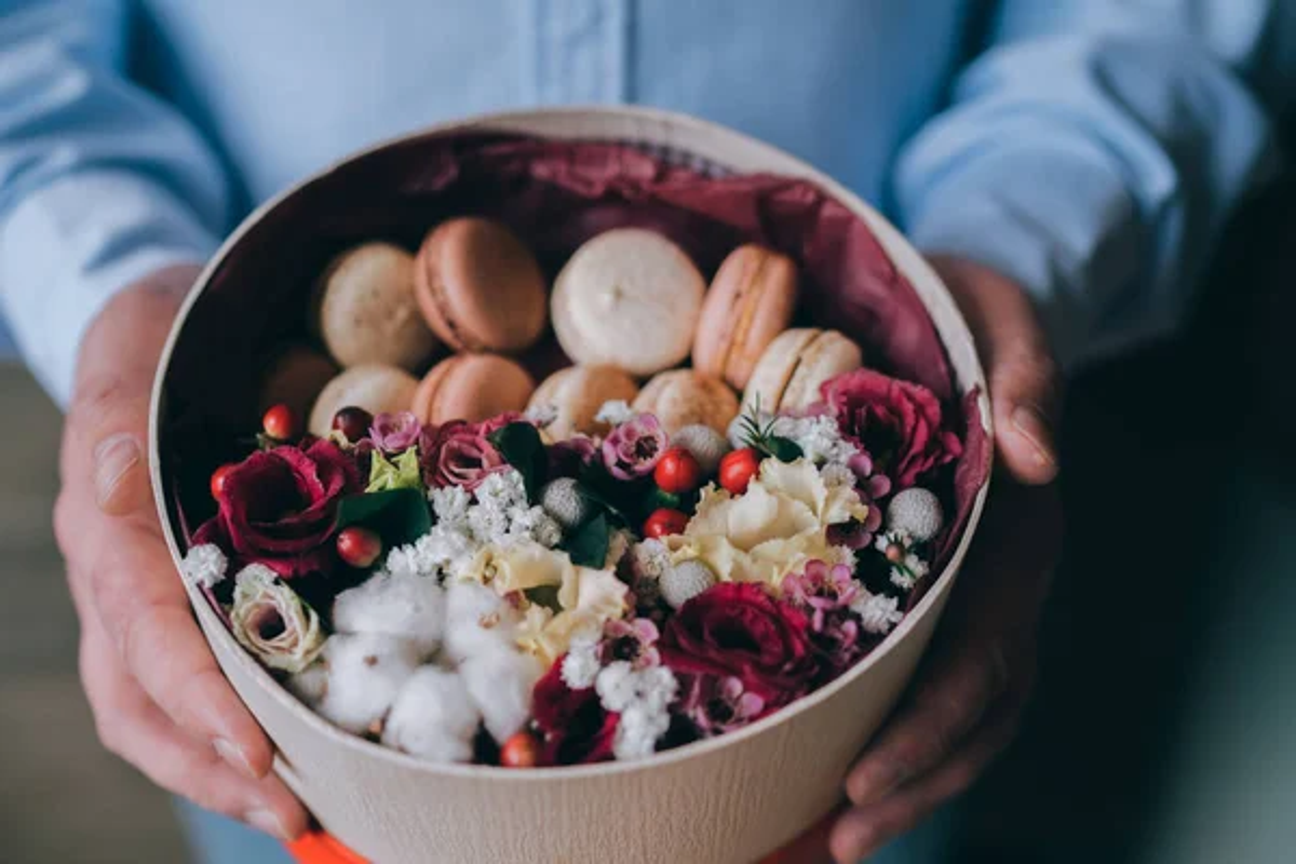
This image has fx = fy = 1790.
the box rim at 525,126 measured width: 213 mm
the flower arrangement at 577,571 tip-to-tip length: 168 mm
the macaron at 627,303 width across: 43 mm
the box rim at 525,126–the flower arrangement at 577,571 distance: 147 mm
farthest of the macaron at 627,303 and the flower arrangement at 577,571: the macaron
